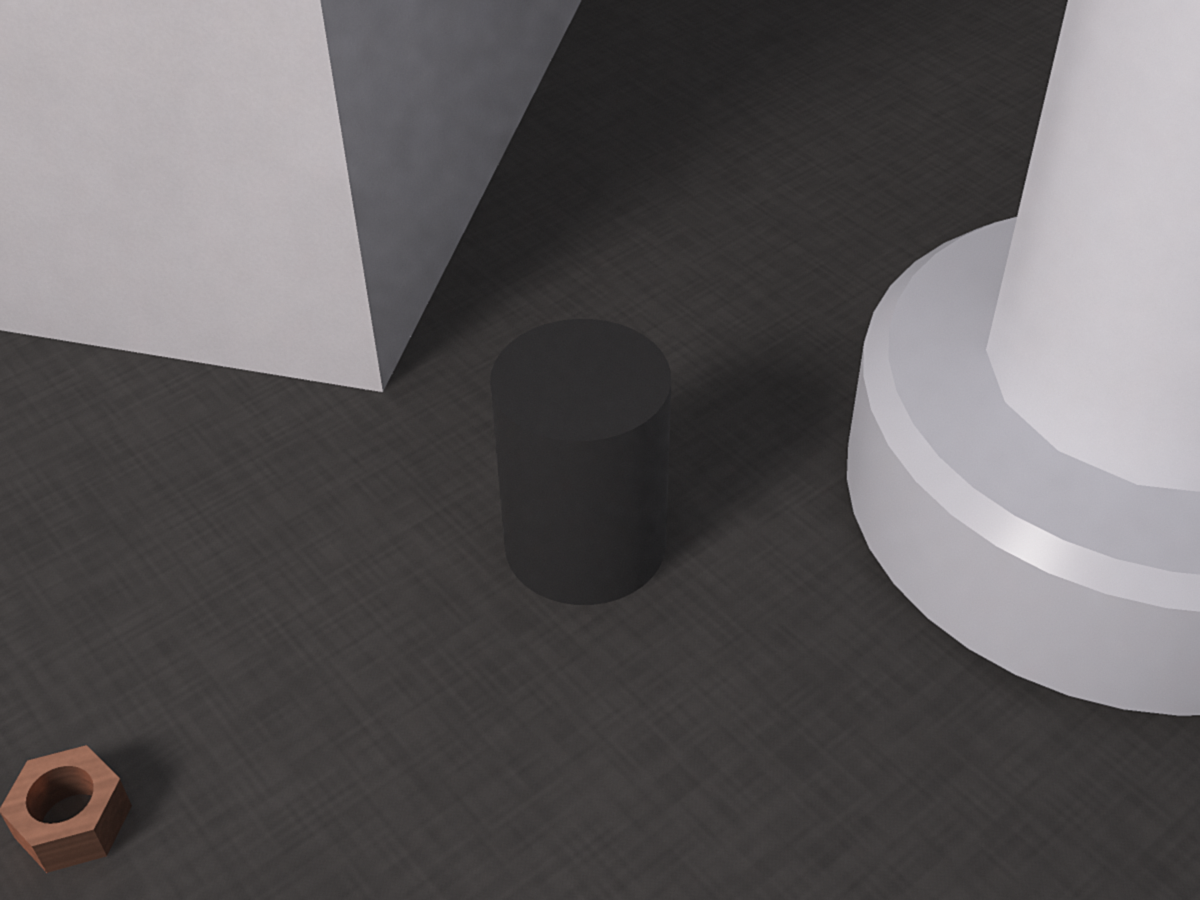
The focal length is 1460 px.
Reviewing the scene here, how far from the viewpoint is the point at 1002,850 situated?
9.08 inches

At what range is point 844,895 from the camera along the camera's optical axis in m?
0.23

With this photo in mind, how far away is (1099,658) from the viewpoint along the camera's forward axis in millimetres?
238

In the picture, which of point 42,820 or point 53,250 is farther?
point 53,250

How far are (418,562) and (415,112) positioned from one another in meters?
0.09

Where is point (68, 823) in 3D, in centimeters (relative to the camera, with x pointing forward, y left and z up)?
(22.6, 8.2, -5.8)

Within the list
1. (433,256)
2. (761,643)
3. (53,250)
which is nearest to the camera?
(761,643)

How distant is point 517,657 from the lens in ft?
0.85

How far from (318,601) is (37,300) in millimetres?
102

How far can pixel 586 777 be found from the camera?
0.24 metres

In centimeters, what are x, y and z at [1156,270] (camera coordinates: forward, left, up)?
(21.2, -8.1, 2.6)

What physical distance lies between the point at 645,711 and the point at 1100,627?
0.08 meters

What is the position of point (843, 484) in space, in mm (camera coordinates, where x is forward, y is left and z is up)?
(287, -48, -7)

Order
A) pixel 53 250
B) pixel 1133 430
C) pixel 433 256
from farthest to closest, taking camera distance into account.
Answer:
pixel 433 256, pixel 53 250, pixel 1133 430

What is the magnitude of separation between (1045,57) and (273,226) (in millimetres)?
227

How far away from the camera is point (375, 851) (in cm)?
23.2

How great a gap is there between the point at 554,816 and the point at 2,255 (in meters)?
0.17

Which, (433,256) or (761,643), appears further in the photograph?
(433,256)

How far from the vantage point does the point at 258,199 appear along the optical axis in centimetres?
27.8

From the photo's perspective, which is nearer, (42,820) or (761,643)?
(42,820)

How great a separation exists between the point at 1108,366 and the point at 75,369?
0.689 feet

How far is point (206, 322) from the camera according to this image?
0.30 m

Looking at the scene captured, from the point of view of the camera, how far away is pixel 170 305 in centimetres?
30.4
